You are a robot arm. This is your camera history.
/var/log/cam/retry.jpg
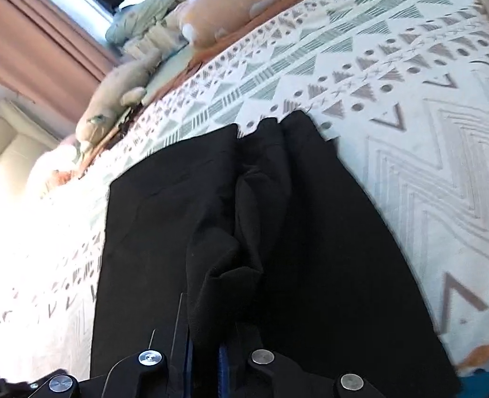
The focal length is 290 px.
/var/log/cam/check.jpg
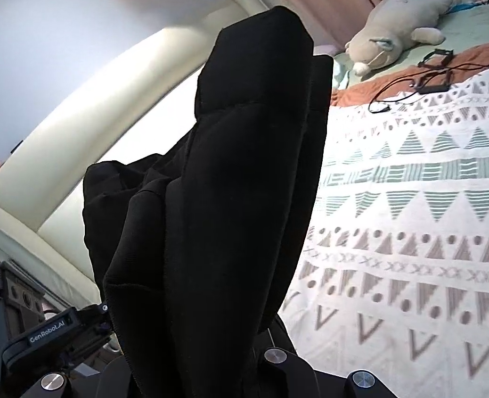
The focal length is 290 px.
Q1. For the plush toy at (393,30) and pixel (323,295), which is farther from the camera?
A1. The plush toy at (393,30).

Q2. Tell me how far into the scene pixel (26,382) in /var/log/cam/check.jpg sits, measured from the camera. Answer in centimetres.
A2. 14.1 cm.

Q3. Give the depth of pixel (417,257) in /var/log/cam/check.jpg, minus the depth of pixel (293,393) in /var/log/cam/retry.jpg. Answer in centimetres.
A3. 30.8 cm.

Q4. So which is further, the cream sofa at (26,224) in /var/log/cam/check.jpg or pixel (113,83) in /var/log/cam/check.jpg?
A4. Pixel (113,83) in /var/log/cam/check.jpg.

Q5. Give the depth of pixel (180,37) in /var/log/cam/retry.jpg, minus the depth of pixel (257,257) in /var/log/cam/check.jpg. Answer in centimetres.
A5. 139.1 cm.

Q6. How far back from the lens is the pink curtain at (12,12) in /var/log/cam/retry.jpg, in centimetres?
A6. 102.9 cm.

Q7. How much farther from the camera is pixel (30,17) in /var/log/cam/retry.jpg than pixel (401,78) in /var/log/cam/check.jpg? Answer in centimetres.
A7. 32.3 cm.

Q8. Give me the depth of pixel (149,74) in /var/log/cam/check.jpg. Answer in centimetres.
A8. 101.2 cm.

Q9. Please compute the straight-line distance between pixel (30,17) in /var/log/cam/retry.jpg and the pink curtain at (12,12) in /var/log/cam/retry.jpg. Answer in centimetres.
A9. 14.9 cm.

